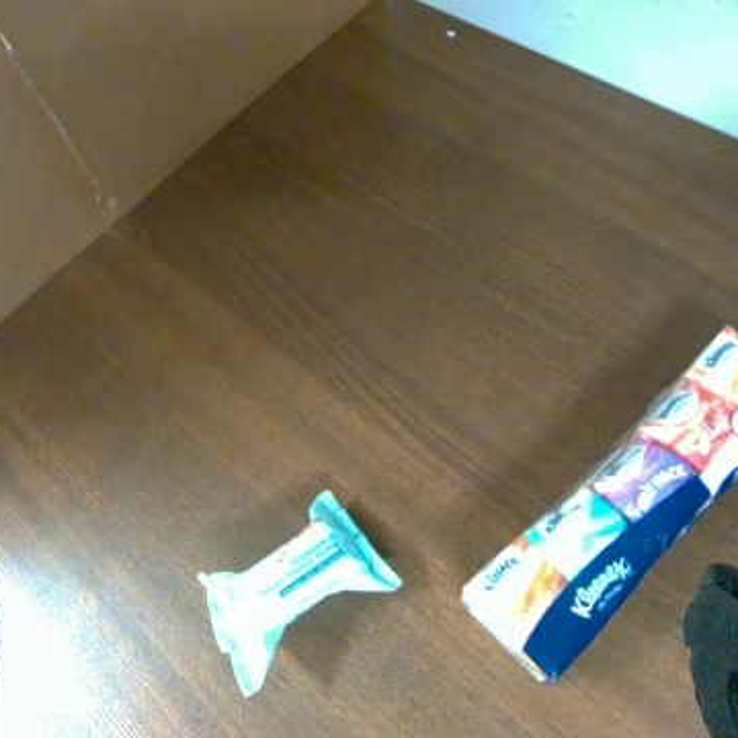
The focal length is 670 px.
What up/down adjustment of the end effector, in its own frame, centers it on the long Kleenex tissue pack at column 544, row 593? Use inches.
The up/down offset of the long Kleenex tissue pack at column 544, row 593 from the tool axis, in the gripper's own frame, is 8.9 in down.

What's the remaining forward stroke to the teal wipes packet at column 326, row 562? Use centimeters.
About 26.7 cm, forward only.

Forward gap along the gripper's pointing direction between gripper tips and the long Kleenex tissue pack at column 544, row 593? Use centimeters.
23.2 cm forward.

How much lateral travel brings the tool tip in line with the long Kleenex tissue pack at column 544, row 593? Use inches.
4.3 in to the right, approximately.

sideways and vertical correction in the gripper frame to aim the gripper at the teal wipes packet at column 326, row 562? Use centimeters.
Aligning the claw with the teal wipes packet at column 326, row 562 in the gripper frame takes 2.6 cm to the left and 23.4 cm down.

